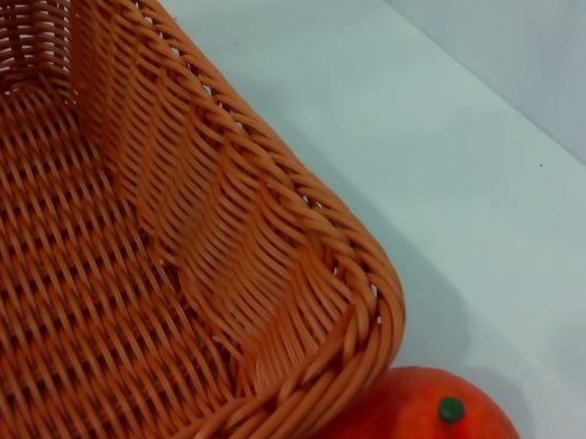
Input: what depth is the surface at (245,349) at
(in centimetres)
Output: 30.1
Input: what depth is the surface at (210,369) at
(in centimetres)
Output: 30.6
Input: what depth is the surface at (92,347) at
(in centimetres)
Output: 30.5
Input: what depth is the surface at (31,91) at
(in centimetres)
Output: 40.8
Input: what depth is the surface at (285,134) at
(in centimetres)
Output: 43.5
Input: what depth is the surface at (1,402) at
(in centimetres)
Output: 28.1
